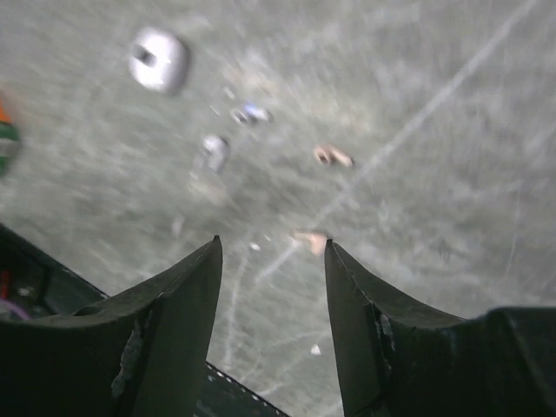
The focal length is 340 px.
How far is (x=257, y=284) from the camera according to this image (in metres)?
0.32

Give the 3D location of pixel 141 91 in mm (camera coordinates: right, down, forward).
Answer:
(-147, -118, 349)

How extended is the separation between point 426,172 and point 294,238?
0.12m

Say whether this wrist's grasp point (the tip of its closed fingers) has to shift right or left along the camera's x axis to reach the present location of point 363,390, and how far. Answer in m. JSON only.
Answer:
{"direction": "right", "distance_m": 0.023}

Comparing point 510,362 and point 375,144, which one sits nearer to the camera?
point 510,362

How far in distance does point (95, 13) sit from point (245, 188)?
0.851 feet

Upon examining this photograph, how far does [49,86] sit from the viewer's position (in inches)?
15.59

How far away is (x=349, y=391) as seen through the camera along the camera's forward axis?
93 mm

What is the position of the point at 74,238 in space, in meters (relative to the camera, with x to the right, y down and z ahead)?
(-0.247, 0.037, 0.399)

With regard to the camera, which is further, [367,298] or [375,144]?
[375,144]

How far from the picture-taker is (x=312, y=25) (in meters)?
0.28

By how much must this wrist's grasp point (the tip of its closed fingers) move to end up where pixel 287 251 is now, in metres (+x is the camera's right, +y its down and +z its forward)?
(0.009, 0.021, 0.155)

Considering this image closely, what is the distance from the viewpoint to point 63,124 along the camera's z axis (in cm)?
39.2

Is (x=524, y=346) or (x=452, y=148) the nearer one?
(x=524, y=346)

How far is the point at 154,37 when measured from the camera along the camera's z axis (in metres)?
0.32

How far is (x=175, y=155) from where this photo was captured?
340 millimetres

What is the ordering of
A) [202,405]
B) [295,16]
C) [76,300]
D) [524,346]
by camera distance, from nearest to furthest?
[524,346], [295,16], [202,405], [76,300]

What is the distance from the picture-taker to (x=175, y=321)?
89mm

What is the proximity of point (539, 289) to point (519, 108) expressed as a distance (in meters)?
0.13

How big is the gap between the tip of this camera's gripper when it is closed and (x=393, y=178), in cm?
15.6

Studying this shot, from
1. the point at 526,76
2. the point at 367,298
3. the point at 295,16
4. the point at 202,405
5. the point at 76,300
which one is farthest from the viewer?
the point at 76,300

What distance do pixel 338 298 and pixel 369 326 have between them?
42mm

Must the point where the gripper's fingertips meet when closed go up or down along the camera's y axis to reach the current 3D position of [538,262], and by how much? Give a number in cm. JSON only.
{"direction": "down", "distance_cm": 2.1}

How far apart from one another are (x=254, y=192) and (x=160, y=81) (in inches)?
5.36

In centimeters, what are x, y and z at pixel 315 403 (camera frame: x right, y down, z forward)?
(2.8, 17.7, 30.5)

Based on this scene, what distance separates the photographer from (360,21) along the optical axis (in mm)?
269

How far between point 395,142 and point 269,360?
0.736ft
